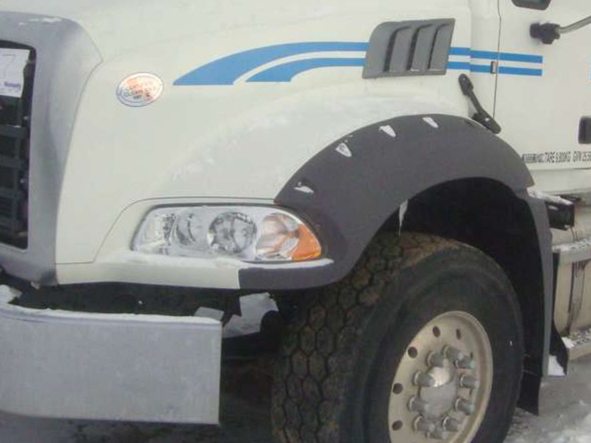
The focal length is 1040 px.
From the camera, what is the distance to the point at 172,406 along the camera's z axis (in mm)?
3111

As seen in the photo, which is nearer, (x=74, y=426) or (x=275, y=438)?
(x=275, y=438)

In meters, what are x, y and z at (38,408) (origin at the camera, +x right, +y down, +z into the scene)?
(-0.71, 0.52, 3.09)

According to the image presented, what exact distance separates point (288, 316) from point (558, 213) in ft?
4.36

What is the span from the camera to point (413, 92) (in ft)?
12.2

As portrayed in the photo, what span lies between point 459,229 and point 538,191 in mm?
432

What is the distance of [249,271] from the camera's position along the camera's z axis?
300 centimetres

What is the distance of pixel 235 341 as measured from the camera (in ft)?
13.2

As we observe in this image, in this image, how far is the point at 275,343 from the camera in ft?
13.6

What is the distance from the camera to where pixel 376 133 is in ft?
10.9

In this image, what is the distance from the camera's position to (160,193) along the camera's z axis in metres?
3.10

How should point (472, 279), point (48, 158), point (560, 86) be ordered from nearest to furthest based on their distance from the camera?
point (48, 158), point (472, 279), point (560, 86)

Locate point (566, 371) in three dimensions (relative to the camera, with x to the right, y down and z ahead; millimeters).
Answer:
(1229, 685, 4676)

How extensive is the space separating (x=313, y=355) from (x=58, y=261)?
0.82 meters

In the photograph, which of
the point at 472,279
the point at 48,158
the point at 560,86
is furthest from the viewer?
the point at 560,86

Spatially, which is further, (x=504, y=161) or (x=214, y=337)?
(x=504, y=161)

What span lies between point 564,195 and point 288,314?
173cm

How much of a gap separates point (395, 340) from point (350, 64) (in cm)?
94

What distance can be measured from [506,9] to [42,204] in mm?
1976

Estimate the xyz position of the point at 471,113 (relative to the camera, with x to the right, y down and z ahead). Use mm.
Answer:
(671, -412, 3919)

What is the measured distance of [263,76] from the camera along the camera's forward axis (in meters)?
3.30

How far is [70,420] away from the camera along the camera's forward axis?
14.9 feet

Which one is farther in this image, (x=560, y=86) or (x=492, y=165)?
(x=560, y=86)
